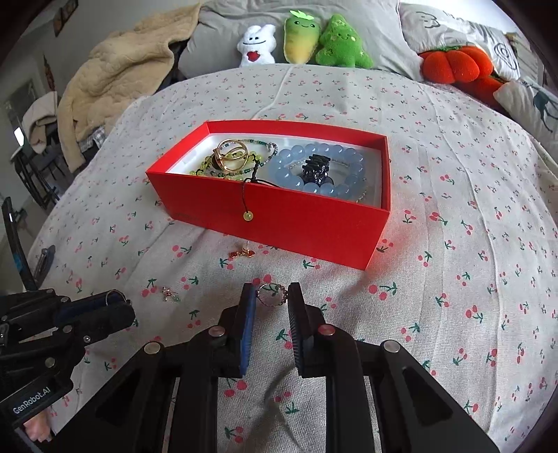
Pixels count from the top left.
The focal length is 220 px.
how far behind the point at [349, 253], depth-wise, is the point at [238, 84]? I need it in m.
Around 0.252 m deeper.

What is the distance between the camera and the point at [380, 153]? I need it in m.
Roughly 0.148 m from the viewpoint.

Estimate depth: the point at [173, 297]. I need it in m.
It's about 0.142 m away.

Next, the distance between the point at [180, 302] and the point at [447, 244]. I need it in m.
About 0.209 m, straight-line.

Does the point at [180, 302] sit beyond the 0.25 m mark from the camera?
No

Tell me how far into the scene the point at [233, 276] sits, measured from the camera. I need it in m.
The depth is 0.148 m.

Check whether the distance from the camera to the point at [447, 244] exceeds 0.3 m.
No

